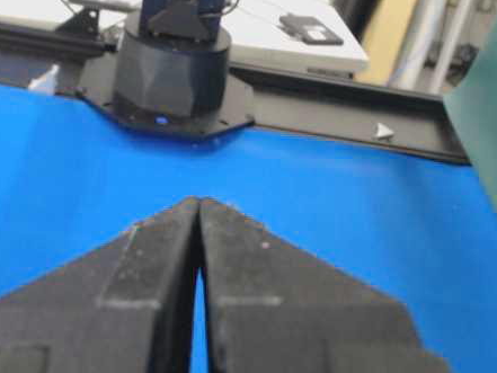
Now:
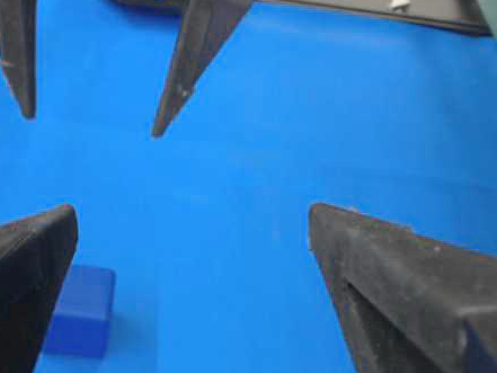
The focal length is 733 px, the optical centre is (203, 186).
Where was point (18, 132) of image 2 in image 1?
[24, 243]
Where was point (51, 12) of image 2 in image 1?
[59, 134]
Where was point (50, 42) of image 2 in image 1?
[57, 160]
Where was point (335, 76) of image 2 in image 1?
[324, 198]
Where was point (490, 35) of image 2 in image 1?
[470, 165]
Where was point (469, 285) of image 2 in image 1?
on the gripper
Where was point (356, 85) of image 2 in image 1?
[344, 207]
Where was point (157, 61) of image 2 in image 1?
[157, 181]
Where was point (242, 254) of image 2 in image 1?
hidden
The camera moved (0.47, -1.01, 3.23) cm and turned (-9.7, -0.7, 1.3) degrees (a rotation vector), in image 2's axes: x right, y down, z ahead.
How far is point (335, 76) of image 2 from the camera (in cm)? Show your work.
Match in image 1: (324, 198)
Lens distortion: small
With the camera's turn undone = (324, 198) rotated by (9.7, 0.7, -1.3) degrees = (334, 70)
Shift in y = 70 − 76 = -6 px, too small to triangulate
Depth ≈ 68.5 cm
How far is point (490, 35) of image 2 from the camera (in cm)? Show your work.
Match in image 1: (470, 165)
Lens distortion: small
With the camera's turn undone = (470, 165) rotated by (9.7, 0.7, -1.3) degrees = (484, 32)
Shift in x = 484 − 490 = -6 px, too small to triangulate
Depth ≈ 78.1 cm
